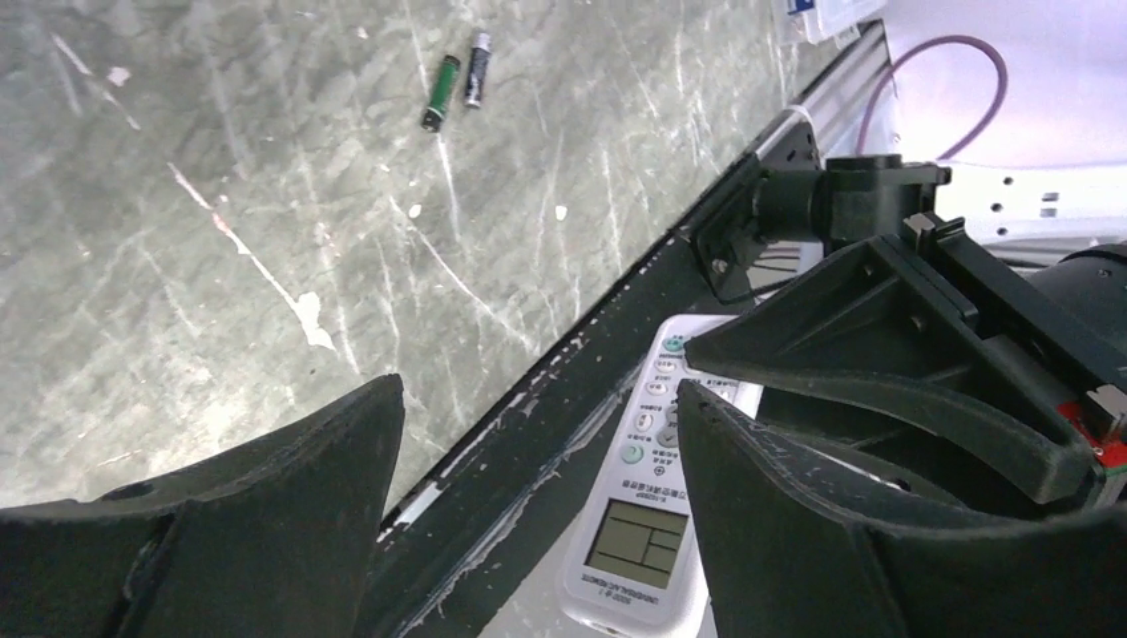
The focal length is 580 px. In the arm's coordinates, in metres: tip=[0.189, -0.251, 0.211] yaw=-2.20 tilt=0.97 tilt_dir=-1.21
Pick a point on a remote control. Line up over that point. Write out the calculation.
Remote control: at (631, 590)
Spot straight below the gripper: (315, 316)
Offset right in the picture ≈ 0.036 m
Offset up in the picture ≈ -0.070 m
Picture right, in the arm's axes = (cos(yaw), sin(yaw)) = (cos(-2.20), sin(-2.20)) = (-0.589, -0.808)
Picture up, in the arm's axes = (-sin(yaw), cos(yaw)) = (0.808, -0.589)
Move = offset right × picture right + offset up × picture up = 0.036 × (-0.589, -0.808) + (-0.070) × (0.808, -0.589) = (-0.078, 0.012) m
Target = tip + move = (0.189, -0.251) + (-0.078, 0.012) = (0.111, -0.239) m
Distance to move = √((-0.078)² + 0.012²) = 0.079 m
Lined up before the move (within 0.02 m)? 0.079 ≥ 0.02, so no
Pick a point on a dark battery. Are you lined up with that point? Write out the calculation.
Dark battery: at (479, 56)
Spot straight below the gripper: (315, 316)
Offset right in the picture ≈ 0.092 m
Offset up in the picture ≈ 0.147 m
Picture right, in the arm's axes = (cos(yaw), sin(yaw)) = (cos(-2.20), sin(-2.20)) = (-0.589, -0.808)
Picture up, in the arm's axes = (-sin(yaw), cos(yaw)) = (0.808, -0.589)
Move = offset right × picture right + offset up × picture up = 0.092 × (-0.589, -0.808) + 0.147 × (0.808, -0.589) = (0.065, -0.161) m
Target = tip + move = (0.189, -0.251) + (0.065, -0.161) = (0.254, -0.412) m
Distance to move = √(0.065² + (-0.161)²) = 0.174 m
Lined up (within 0.02 m)? 0.174 ≥ 0.02, so no
